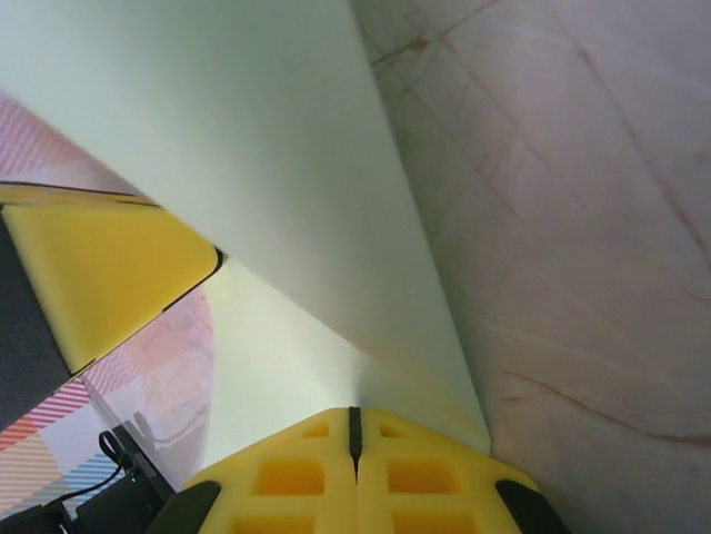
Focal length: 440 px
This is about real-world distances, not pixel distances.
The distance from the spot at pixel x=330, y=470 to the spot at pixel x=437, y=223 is forty millimetres.
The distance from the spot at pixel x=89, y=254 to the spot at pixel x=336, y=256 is fifty-one millimetres.
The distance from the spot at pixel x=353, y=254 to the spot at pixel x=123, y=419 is four hundred sixty-eight millimetres.
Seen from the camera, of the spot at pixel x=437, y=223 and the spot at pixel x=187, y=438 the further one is the spot at pixel x=187, y=438.
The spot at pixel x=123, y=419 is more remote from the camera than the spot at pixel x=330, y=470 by three hundred eighty-two millimetres.
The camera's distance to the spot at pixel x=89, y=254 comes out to eighty-seven millimetres.
